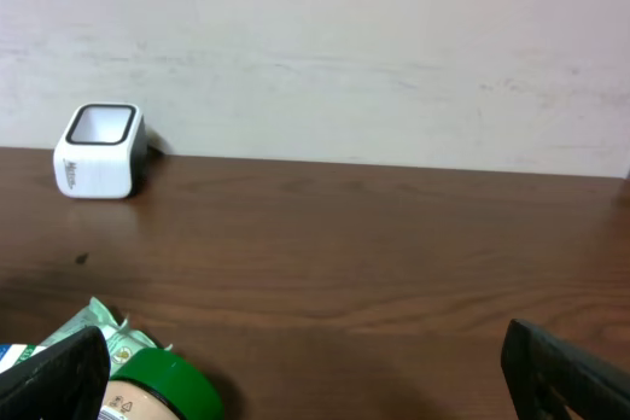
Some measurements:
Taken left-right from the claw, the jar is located 0.07 meters left.
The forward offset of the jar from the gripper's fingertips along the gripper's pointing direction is 0.07 meters.
